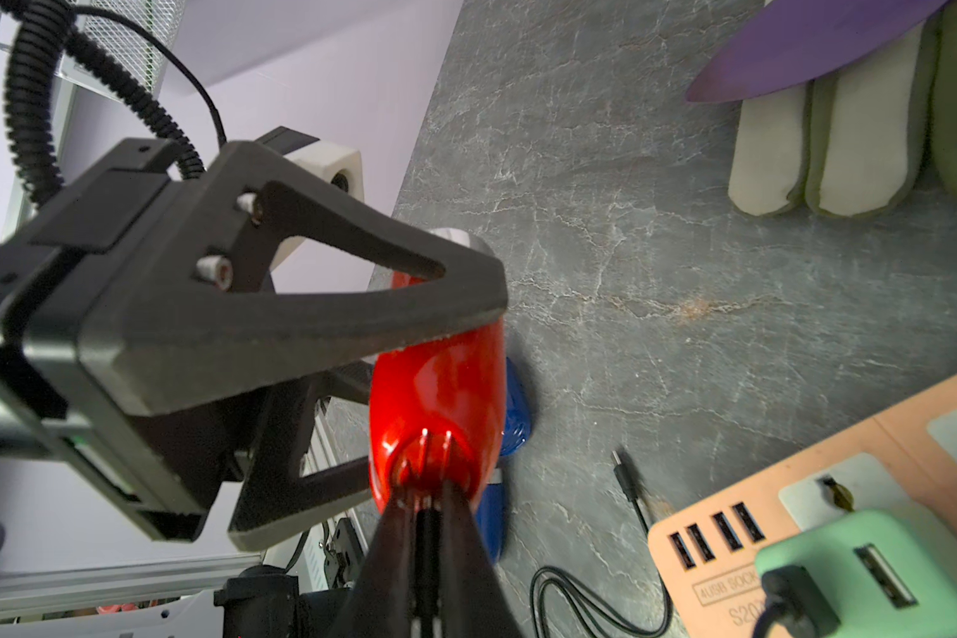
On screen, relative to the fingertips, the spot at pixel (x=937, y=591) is lower.
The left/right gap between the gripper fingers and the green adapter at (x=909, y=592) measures 12.0 cm to the right.
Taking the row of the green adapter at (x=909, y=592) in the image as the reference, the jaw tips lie above it.
